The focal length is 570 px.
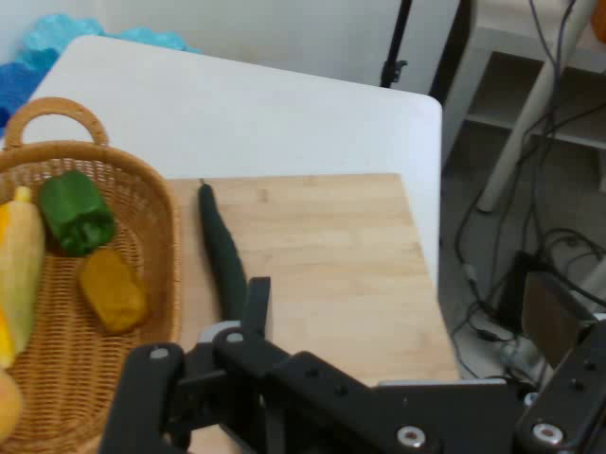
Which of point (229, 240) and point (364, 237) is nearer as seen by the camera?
point (229, 240)

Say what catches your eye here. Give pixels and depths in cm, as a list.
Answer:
- basket (155,245): 64.5 cm
- cucumber (222,254): 63.3 cm
- board (332,274): 66.8 cm

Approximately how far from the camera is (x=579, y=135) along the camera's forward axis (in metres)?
1.517

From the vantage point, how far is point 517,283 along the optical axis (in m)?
1.371

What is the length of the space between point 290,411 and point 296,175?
65.7cm

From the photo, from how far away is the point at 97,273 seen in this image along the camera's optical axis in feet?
1.881

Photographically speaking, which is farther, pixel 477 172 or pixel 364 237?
pixel 477 172

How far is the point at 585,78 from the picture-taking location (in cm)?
168.4

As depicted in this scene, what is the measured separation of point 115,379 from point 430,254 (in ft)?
1.278

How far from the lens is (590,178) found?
65.86 inches

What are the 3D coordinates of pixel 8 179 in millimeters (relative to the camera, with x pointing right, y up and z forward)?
(-330, 53, 647)

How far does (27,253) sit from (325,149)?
0.413 metres

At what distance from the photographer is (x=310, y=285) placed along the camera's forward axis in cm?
65.5

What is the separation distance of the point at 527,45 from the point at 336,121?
659mm

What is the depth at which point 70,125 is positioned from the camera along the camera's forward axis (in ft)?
2.607

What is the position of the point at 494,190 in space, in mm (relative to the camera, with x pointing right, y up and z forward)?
(487, 92, 1470)

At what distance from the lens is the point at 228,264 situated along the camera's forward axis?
2.050ft

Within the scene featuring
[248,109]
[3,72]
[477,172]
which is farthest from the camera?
[477,172]
